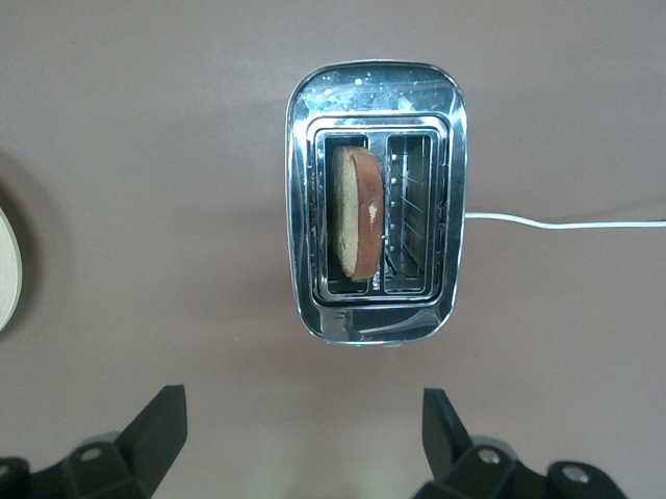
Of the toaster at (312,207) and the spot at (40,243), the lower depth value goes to the toaster at (312,207).
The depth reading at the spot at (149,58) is 479 mm.
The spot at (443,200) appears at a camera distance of 350 mm.
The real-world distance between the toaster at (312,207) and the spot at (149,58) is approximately 311 mm.
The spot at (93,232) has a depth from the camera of 532 mm.
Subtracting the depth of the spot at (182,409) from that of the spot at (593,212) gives 385 mm.
